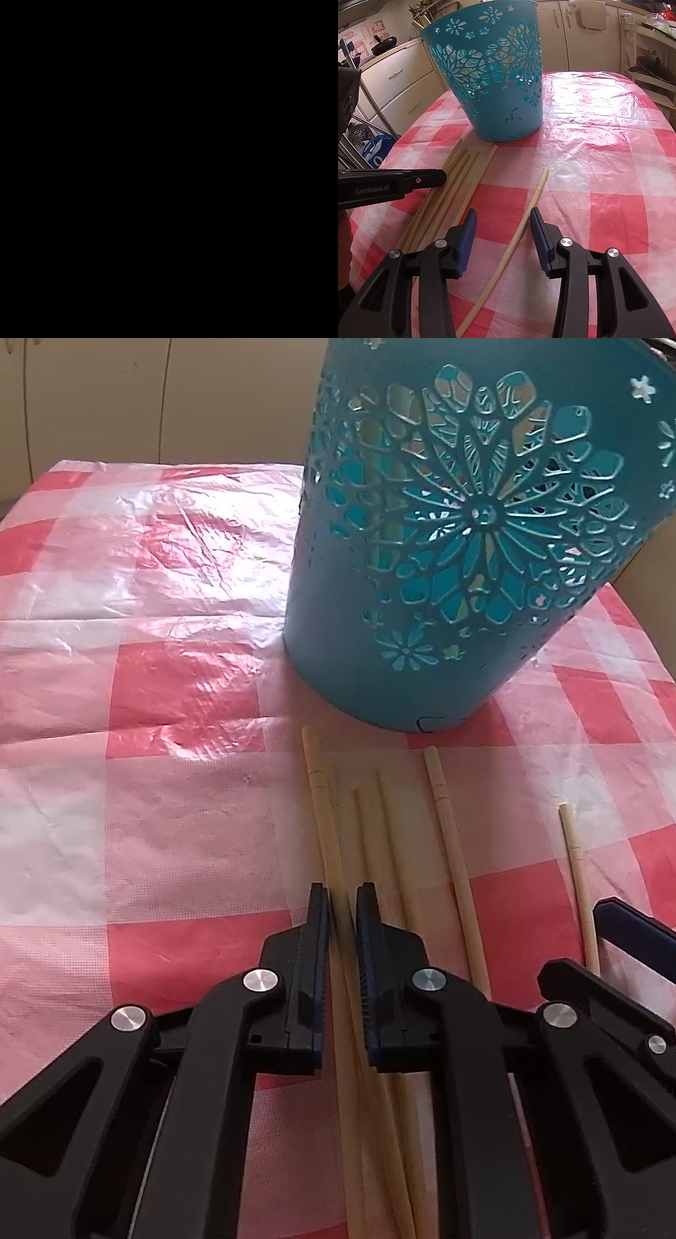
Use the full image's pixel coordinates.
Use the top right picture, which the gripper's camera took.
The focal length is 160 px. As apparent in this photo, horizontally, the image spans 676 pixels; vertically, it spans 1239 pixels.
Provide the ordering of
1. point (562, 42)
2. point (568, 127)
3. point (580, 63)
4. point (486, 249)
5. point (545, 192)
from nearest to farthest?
point (486, 249) < point (545, 192) < point (568, 127) < point (562, 42) < point (580, 63)

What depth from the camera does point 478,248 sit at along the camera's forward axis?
0.389ft

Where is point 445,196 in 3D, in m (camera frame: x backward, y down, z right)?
(-0.159, 0.029, -0.065)

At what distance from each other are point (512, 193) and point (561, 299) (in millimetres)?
107

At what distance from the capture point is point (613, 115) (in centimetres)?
18.7

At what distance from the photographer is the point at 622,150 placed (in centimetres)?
14.6

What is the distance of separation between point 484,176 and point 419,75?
1.378 m

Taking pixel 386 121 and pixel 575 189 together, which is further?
pixel 386 121

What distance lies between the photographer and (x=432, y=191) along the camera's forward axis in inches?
6.55

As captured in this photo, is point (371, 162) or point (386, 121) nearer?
point (386, 121)

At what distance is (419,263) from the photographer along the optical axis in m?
0.064

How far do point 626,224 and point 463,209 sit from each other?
0.148 m

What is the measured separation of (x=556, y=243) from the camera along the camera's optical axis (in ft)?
0.259

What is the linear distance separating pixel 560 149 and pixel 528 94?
6.9 cm

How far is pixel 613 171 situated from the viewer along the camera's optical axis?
134mm

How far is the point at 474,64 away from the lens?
11.8cm

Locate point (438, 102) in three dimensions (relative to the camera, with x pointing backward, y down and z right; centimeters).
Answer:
(-34.3, -16.4, -16.6)
